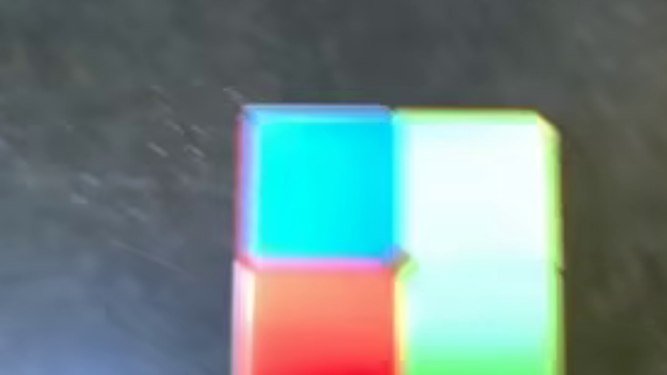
Question: Depth difference? the spot at pixel x=69, y=185 vs. the spot at pixel x=361, y=162. In m, please.
Answer: 0.051 meters

Question: Depth difference? the spot at pixel x=175, y=373 vs. the spot at pixel x=400, y=180. In m, please.
Answer: 0.042 meters

Question: Depth difference? the spot at pixel x=231, y=72 vs. the spot at pixel x=525, y=314. In m, please.
Answer: 0.061 meters

Question: How far is the spot at pixel x=3, y=162 from me, looking through this camera? In m, please.
Answer: 0.185 meters

